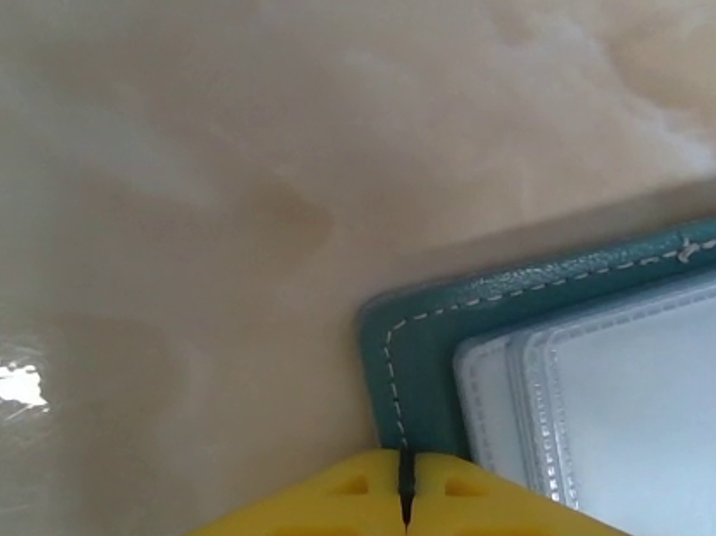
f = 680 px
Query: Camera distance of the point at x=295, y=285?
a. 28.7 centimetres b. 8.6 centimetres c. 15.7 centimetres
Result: b
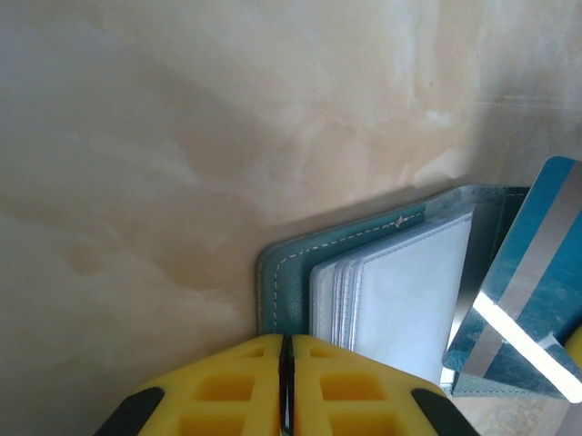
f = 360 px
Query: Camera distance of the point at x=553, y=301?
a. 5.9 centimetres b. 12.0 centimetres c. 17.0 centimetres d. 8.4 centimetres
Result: b
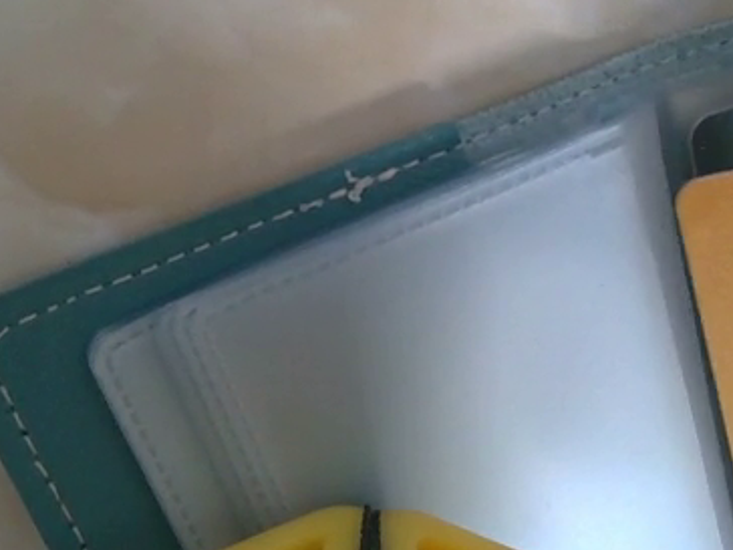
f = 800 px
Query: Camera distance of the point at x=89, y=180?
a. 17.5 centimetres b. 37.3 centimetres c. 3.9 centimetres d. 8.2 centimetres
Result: d
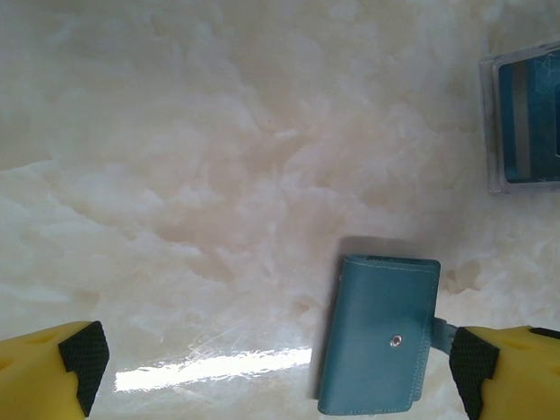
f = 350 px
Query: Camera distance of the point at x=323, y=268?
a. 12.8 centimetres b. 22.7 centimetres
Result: b
